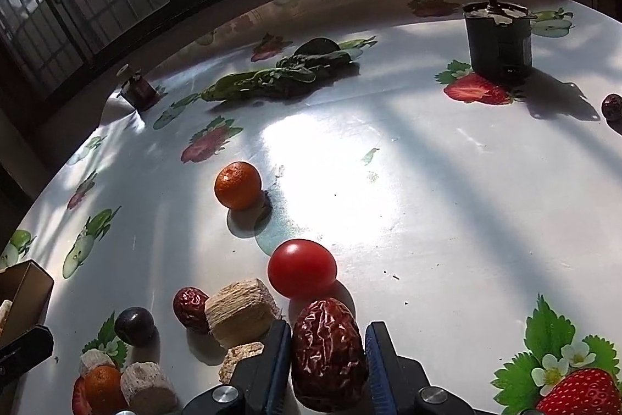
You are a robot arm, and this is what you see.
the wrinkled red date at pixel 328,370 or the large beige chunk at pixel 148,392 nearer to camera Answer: The wrinkled red date.
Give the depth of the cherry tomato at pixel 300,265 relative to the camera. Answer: Approx. 6.0 inches.
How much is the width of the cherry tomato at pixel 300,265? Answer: Approx. 1.3 inches.
